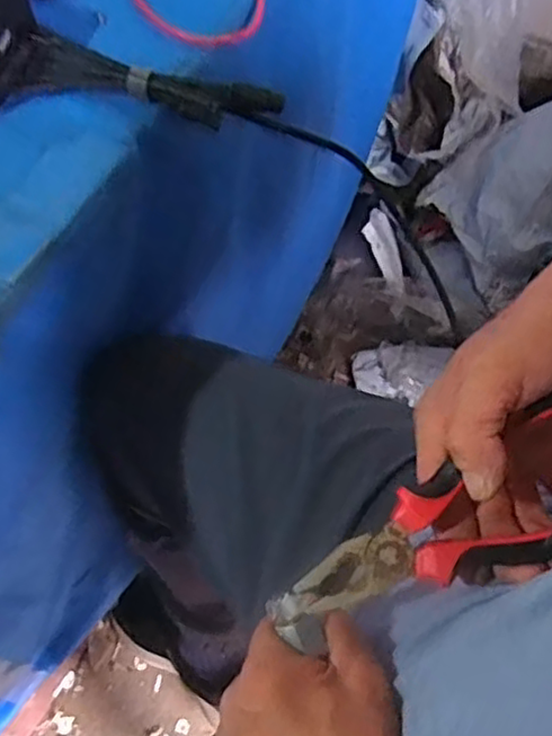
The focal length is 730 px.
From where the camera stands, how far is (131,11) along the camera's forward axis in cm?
52.2

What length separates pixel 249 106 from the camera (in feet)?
1.568

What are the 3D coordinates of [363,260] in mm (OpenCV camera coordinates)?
(118, -134, 1001)

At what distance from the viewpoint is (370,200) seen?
966mm

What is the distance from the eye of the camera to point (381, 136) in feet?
3.103

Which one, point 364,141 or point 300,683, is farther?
point 364,141

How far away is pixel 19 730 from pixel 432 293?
0.782m

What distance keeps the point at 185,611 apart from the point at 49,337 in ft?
1.165

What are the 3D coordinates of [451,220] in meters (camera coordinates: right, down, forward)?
(0.232, -0.185, 0.991)

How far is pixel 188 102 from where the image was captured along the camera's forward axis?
0.473m

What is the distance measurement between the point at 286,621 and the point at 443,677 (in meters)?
0.076

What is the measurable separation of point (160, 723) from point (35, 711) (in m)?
0.158

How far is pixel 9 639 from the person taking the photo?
61.8 cm

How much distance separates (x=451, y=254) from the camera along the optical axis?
100.4cm

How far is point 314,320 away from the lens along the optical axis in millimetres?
1029

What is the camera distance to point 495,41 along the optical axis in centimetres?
91.8

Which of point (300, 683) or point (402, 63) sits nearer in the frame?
point (300, 683)

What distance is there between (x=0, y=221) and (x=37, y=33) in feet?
0.413

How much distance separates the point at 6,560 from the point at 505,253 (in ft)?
2.461

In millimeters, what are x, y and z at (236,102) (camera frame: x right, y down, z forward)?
(-23, -154, 472)
